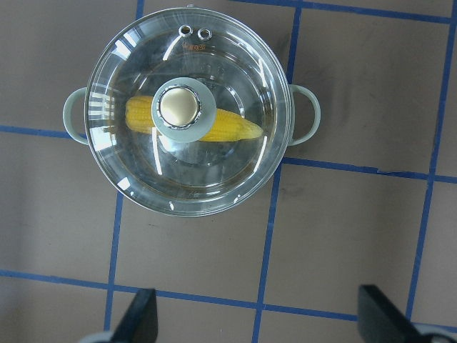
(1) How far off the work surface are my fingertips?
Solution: approx. 36.1 centimeters
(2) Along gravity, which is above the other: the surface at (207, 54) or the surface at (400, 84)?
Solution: the surface at (207, 54)
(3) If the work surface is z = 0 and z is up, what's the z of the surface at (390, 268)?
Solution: approx. 0.0 centimeters
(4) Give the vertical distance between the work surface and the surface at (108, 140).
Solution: approx. 12.0 centimeters
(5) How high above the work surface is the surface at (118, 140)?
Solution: approx. 10.7 centimeters
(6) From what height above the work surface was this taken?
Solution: approx. 51.7 centimeters
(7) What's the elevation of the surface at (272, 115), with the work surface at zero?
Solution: approx. 11.2 centimeters
